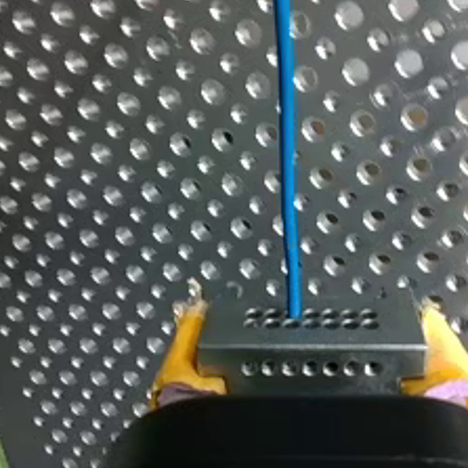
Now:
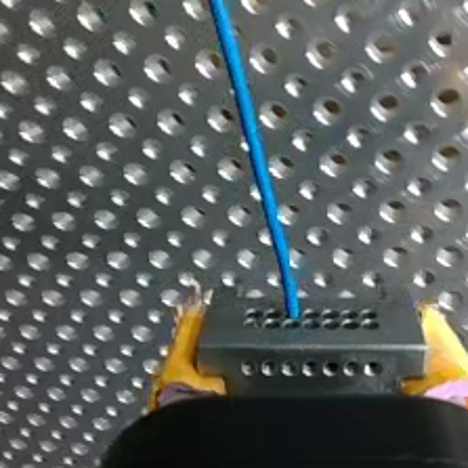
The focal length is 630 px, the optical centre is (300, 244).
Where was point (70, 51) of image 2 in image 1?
[213, 211]
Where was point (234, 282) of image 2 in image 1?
hidden
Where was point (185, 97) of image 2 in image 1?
[307, 248]
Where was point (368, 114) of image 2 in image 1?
[465, 265]
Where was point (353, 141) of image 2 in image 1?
[452, 286]
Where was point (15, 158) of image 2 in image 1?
[156, 293]
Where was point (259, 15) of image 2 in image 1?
[374, 187]
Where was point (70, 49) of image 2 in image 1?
[213, 209]
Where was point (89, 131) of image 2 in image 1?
[222, 273]
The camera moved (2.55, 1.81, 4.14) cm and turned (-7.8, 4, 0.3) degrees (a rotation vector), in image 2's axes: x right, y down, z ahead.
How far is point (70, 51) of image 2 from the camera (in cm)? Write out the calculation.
Match in image 1: (213, 211)
Lens distortion: small
With the camera's turn undone = (213, 211) rotated by (7.8, -4, -0.3) degrees = (165, 123)
Parallax in x = 165 - 70 = 95 px
Pixels from centre = 165 - 300 = -135 px
Depth = (focal length · move right - pixels from centre · move ahead) / parallax = (630 · 2.55 - (-135) · 4.14) / 95 = (1606.5 - (-558.9)) / 95 = 2165.4 / 95 = 22.8 cm
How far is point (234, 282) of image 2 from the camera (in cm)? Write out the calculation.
Match in image 1: hidden, so can't triangulate
Estimated depth ≈ 26.8 cm
